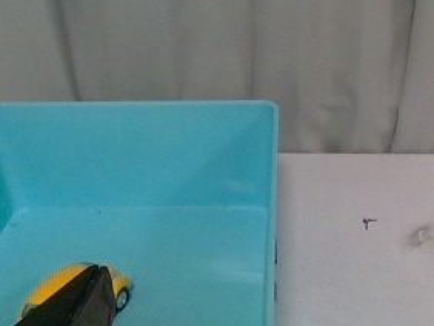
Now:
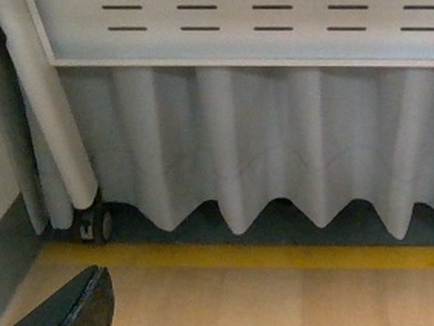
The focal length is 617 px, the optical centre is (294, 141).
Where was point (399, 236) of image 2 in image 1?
hidden
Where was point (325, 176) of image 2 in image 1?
hidden
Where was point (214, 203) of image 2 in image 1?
hidden
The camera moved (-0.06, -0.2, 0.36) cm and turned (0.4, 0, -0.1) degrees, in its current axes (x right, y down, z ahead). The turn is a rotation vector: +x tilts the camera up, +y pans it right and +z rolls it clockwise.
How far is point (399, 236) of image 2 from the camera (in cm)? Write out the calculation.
In image 1: hidden, so can't triangulate
Estimated depth ~ 89.2 cm
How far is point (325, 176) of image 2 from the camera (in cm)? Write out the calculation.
In image 1: hidden, so can't triangulate
Estimated depth ~ 87.4 cm
